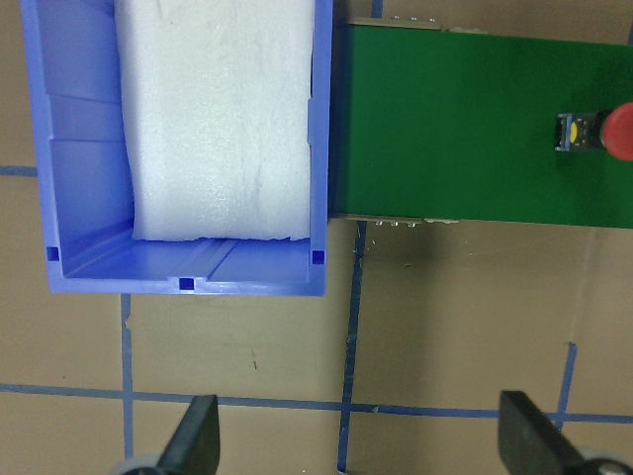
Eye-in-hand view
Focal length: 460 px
1. Estimate the distance from the fingertips to the blue bin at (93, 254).
approximately 11.4 inches
